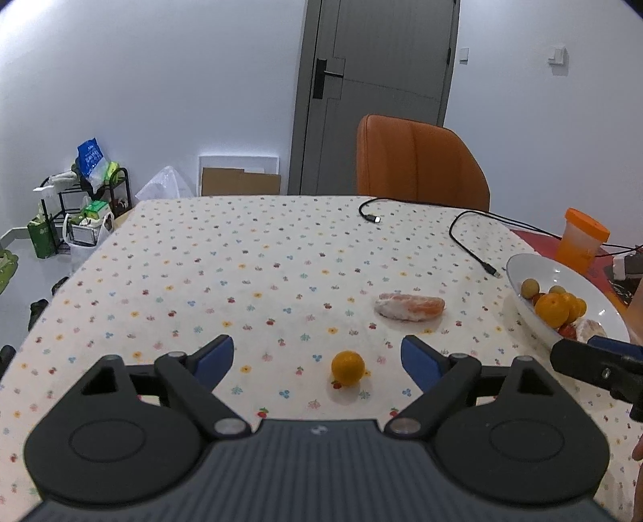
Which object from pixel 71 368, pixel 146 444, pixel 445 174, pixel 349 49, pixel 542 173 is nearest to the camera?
pixel 146 444

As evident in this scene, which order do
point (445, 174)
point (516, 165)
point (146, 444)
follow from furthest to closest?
point (516, 165) > point (445, 174) > point (146, 444)

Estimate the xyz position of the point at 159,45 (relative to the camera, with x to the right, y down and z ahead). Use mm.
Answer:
(-867, -1215, 1117)

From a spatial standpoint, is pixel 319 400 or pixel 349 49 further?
pixel 349 49

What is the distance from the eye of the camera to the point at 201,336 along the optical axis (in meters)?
0.227

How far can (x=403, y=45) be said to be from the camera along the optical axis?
129.0 cm

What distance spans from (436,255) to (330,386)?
0.260 m

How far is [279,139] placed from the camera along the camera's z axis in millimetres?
1552

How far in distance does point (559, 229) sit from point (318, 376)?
1102 mm

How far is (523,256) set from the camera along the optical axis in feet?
1.107

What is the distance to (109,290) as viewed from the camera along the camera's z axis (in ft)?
0.829

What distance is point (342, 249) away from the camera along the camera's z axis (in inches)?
14.38

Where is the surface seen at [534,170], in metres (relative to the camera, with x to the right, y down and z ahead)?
(0.870, -0.396, 0.925)

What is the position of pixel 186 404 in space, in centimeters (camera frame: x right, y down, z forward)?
(-3.4, 3.5, 6.5)

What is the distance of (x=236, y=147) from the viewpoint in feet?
5.033

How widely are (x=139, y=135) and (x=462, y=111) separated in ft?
6.051

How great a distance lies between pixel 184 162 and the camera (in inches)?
59.94

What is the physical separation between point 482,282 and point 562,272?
0.149 meters

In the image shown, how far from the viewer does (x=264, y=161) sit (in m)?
1.579

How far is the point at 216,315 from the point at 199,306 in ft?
0.063

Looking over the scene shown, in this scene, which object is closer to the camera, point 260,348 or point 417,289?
point 260,348

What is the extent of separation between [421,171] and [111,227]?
1.502m

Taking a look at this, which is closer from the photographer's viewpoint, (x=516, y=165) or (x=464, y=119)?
(x=516, y=165)
